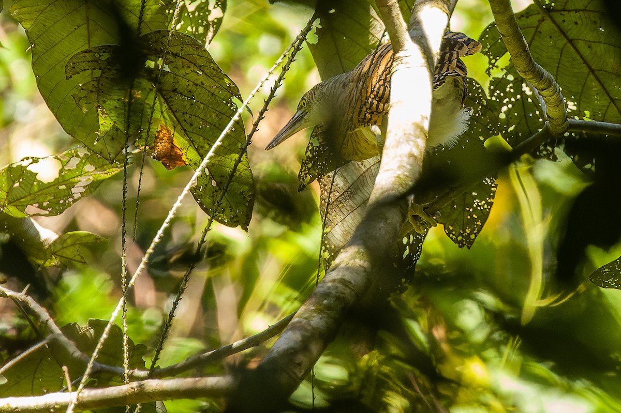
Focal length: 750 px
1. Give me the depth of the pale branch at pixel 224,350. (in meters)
About 1.128 meters.
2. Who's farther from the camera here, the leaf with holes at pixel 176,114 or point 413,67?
The leaf with holes at pixel 176,114.
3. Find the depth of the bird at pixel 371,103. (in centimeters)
About 136.3 centimeters.
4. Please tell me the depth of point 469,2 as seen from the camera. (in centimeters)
About 202.0 centimeters.
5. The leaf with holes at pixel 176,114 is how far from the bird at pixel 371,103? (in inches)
About 13.8 inches.
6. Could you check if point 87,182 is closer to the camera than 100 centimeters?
Nope.
